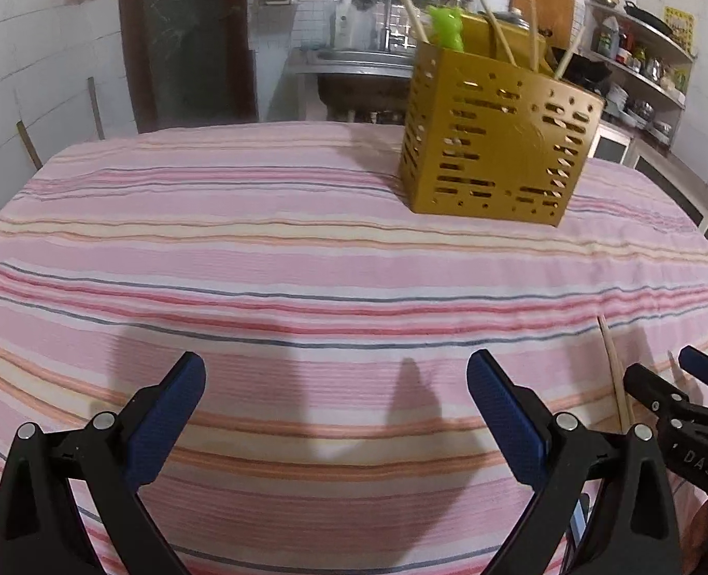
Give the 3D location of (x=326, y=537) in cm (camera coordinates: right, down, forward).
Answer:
(-0.9, 9.9, 9.7)

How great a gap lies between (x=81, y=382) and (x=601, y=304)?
0.338 meters

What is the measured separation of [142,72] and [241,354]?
5.424 feet

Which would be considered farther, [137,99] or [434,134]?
[137,99]

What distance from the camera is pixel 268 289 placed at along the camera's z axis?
0.584 feet

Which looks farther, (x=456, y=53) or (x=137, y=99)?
(x=137, y=99)

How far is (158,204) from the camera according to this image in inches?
8.72

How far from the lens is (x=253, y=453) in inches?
4.64

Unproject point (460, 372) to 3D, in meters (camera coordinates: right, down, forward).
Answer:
(0.054, 0.043, 0.153)

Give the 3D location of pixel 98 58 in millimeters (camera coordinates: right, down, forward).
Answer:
(-1224, -1086, 855)

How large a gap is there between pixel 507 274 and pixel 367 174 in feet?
0.490

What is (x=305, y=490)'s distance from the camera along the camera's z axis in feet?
0.361

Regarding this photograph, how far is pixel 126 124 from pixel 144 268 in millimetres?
1649

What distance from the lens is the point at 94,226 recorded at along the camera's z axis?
0.198m

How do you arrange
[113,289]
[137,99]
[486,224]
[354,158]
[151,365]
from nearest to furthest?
[151,365]
[113,289]
[486,224]
[354,158]
[137,99]

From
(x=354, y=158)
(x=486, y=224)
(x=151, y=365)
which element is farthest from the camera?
(x=354, y=158)

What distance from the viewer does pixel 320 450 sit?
0.123 m

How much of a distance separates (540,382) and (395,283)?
0.343 feet

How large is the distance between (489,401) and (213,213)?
0.706 ft

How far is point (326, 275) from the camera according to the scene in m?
0.189

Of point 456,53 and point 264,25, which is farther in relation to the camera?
point 264,25

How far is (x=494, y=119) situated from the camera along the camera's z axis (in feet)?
0.618

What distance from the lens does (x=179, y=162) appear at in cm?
26.9
